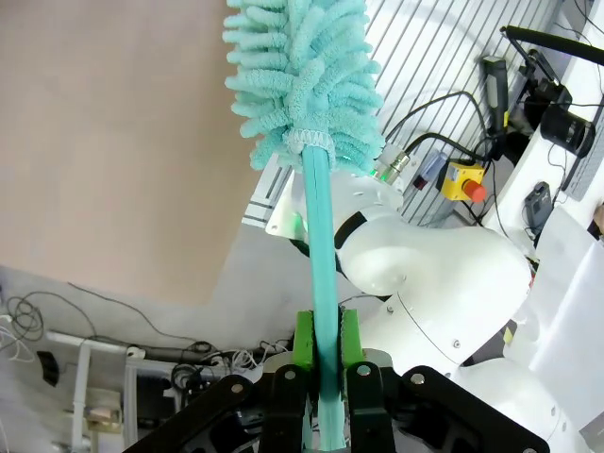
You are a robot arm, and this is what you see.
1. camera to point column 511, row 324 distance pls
Around 795 millimeters
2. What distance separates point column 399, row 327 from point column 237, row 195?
Around 250 millimeters
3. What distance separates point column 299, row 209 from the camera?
Around 596 millimeters
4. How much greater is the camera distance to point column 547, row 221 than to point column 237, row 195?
Around 134 millimeters
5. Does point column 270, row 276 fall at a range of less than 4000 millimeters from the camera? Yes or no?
Yes
